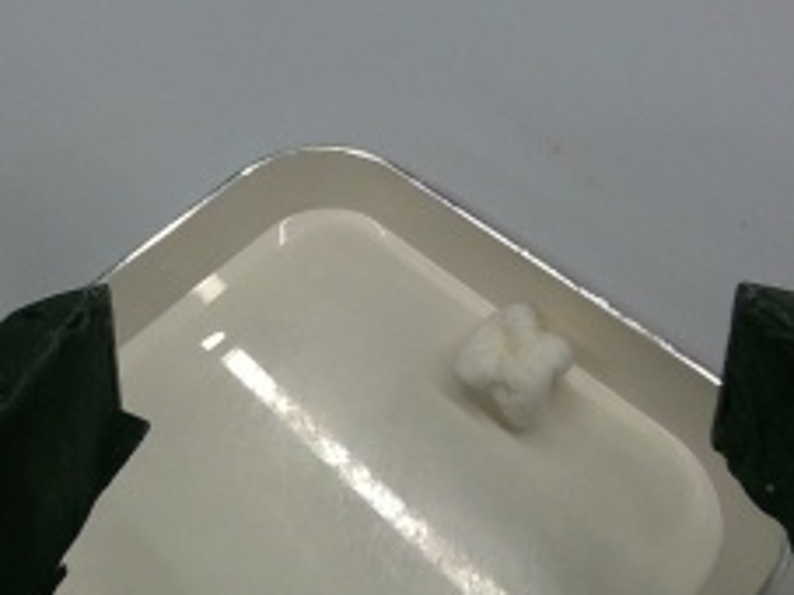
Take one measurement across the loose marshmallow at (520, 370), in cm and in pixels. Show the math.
Physical span ≈ 2.1 cm
Edges: (477, 327), (546, 396)
Span in the image = sqrt((546 - 477)^2 + (396 - 327)^2) = 98 px
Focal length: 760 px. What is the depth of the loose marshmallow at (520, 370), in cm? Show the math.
Distance = focal length * physical span / span in the image = 760 * 2.1 / 98 = 16.3 cm
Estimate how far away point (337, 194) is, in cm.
20.9
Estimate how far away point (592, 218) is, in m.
0.201
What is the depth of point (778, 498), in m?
0.085
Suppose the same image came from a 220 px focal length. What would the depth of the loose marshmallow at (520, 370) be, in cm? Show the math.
Distance = focal length * physical span / span in the image = 220 * 2.1 / 98 = 4.7 cm
